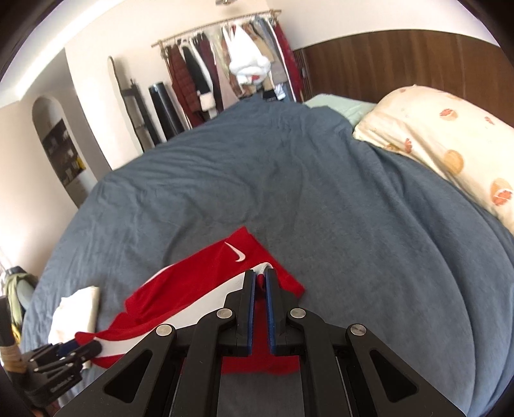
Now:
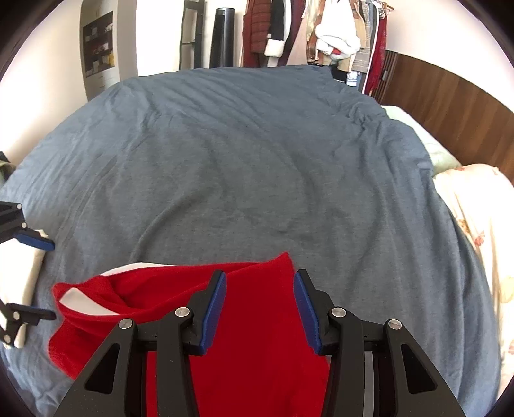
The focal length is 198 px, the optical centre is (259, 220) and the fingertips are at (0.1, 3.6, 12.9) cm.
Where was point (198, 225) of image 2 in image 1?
[193, 238]
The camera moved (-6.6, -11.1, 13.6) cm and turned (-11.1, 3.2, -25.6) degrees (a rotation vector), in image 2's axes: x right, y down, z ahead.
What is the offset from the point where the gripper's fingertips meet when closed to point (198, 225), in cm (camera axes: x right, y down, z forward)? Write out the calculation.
Same point in image 1: (193, 238)
Lens distortion: small
Corrected for the turn = (193, 238) rotated by (11.1, -3.2, 25.6) degrees = (187, 167)
Shift in y = 167 - 225 = -58 px
Pixels from centre = 167 - 220 = -53 px
Depth = (focal length * move down - pixels from centre * move ahead) / shift = (198 * (-11.1) - (-53) * 13.6) / (-58) = (-2197.8 - (-720.8)) / (-58) = -1477 / (-58) = 25.5 cm
Right of the camera ~ -8.1 cm
Down from the camera ~ 0.8 cm
From the fingertips = (right, down, depth) - fingertips = (-8.1, 0.8, 25.5) - (0.1, 3.6, 12.9) = (-8.2, -2.8, 12.6) cm
Between the fingers? no
